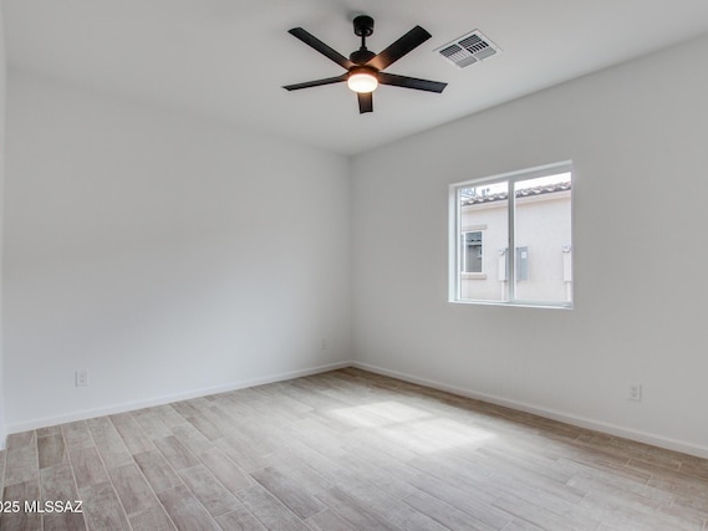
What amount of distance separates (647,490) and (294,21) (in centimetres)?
351

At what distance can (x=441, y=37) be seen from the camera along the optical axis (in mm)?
2705

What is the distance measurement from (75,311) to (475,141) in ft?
12.8

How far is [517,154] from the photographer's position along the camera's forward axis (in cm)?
363

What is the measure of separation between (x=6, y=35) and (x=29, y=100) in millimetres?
633

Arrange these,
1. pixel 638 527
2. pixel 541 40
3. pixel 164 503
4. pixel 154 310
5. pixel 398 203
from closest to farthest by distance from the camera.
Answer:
pixel 638 527
pixel 164 503
pixel 541 40
pixel 154 310
pixel 398 203

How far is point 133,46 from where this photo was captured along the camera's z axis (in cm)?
291

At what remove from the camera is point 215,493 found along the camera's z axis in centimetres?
235

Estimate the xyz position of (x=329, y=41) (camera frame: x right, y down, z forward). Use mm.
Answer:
(-166, -1538, 2806)

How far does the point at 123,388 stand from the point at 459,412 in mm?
3002

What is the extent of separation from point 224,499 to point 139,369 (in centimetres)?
200

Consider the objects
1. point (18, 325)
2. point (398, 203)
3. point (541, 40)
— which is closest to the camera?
point (541, 40)

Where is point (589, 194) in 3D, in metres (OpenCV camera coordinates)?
(1.87, -0.56, 3.15)

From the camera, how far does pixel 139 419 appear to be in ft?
11.6

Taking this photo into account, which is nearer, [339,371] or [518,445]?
[518,445]

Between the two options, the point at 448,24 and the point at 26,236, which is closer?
the point at 448,24

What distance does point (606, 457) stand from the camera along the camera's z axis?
8.70 feet

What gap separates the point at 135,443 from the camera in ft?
10.0

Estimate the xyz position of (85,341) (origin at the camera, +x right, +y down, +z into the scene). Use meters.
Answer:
(-2.27, 0.64, 3.55)

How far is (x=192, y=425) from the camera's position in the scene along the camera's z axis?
338 centimetres

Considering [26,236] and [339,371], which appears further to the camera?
[339,371]

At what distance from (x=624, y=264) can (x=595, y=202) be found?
20.8 inches

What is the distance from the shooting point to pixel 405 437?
3.08 meters
